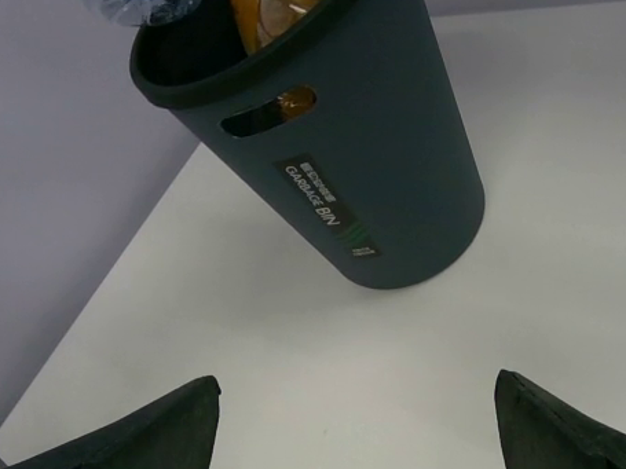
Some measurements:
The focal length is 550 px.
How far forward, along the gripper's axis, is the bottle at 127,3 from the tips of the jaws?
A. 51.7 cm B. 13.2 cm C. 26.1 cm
C
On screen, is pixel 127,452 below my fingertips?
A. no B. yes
B
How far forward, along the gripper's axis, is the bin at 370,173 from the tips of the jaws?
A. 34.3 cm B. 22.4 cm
B
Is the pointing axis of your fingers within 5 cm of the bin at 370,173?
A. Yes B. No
B
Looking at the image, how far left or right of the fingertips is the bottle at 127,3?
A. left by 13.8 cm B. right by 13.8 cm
A
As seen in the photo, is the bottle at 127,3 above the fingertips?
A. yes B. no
A
